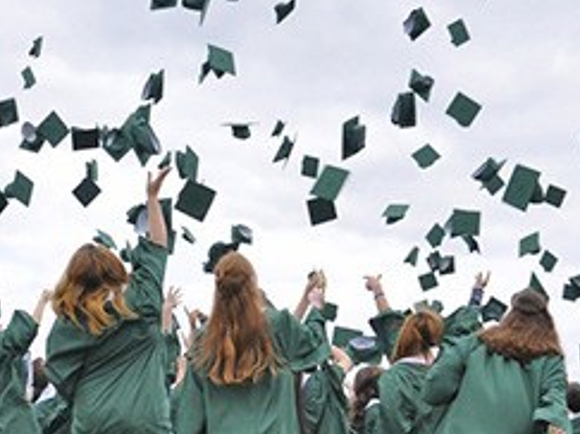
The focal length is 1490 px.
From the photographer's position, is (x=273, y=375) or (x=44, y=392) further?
(x=44, y=392)

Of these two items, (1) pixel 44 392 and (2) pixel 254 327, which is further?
(1) pixel 44 392

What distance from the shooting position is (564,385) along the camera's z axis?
6965 mm

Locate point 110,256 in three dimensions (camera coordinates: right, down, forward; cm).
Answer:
(-97, 21, 811)

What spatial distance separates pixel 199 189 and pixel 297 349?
4.64 feet

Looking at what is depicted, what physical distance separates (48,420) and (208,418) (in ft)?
13.3

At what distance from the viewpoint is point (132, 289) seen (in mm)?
7954

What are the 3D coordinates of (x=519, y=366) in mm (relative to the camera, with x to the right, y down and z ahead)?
(1087, 708, 7049)

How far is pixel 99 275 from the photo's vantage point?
8.06 meters

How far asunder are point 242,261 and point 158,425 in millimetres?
990

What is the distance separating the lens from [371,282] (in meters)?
8.81

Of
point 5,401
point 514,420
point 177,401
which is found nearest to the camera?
point 514,420

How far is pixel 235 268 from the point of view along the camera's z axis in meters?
7.77

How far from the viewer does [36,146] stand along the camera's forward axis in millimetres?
12139

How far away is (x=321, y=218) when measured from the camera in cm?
1085

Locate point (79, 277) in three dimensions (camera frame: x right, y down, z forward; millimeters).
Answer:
(-1137, 330, 8070)

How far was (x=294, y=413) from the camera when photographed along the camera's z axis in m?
7.86

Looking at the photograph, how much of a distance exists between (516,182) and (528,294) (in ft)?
13.5

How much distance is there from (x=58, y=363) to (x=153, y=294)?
0.68m

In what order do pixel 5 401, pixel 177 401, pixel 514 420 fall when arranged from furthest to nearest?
pixel 5 401
pixel 177 401
pixel 514 420

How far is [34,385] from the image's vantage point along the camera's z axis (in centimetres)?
1226

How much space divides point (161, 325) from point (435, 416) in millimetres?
2385

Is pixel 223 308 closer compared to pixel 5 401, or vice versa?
pixel 223 308
